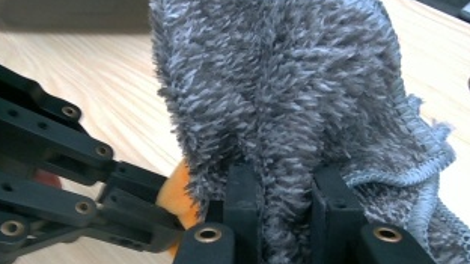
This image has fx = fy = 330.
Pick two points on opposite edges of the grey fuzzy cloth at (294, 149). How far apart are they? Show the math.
True span ≈ 7.2 cm
Edges: (192, 179), (417, 113)
Apparent span = √((417 − 192)² + (179 − 113)²) = 234 px
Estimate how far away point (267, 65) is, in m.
0.09
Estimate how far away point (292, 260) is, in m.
0.09
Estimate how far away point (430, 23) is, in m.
0.35
